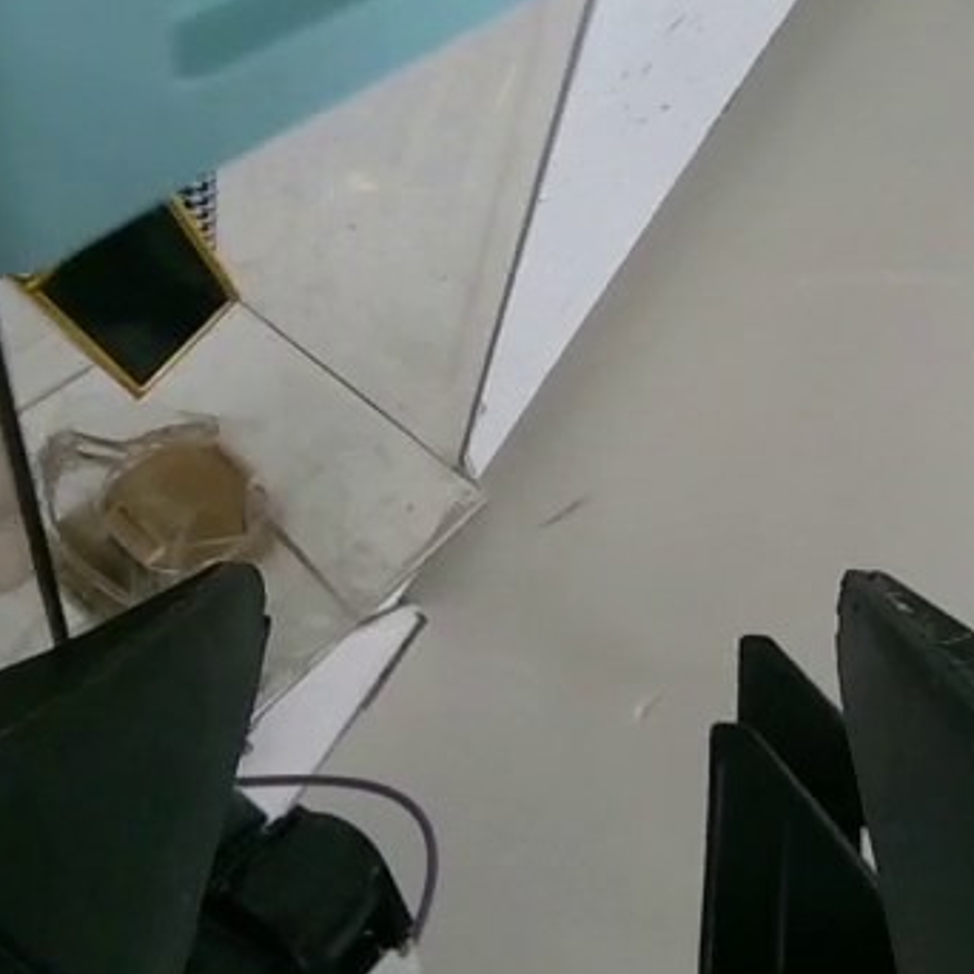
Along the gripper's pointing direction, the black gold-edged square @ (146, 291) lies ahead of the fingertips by 3 cm.
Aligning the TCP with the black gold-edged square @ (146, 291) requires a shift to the left.
